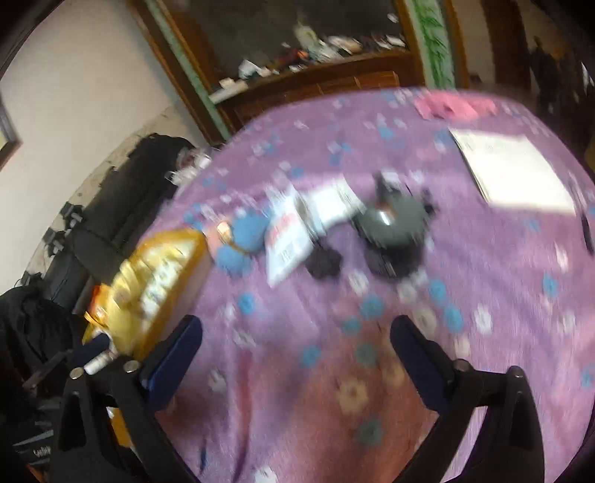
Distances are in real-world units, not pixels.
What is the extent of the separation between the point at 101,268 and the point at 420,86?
5.994 ft

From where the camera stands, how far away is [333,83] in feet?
3.031

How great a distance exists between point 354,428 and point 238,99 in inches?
60.73

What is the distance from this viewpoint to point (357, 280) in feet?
0.675

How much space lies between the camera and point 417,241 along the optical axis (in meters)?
0.154

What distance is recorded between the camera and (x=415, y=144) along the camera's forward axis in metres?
0.303

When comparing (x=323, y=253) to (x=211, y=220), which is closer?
(x=323, y=253)

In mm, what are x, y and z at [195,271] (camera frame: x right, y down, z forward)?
(-124, 26, 260)

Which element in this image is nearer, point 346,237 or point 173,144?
point 346,237

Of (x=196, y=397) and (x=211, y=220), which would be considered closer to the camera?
(x=196, y=397)

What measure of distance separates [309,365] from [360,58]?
1213mm

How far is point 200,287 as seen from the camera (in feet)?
0.875

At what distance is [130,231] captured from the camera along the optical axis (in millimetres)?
993

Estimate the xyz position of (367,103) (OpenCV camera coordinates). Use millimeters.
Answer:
(176, -366, 467)

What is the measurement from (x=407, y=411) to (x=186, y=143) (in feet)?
5.562

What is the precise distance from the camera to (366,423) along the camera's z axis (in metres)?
0.126

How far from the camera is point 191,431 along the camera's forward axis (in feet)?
0.503

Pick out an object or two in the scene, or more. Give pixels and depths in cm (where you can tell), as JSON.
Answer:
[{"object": "pen", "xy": [587, 230]}, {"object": "box", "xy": [167, 268], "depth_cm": 25.7}]
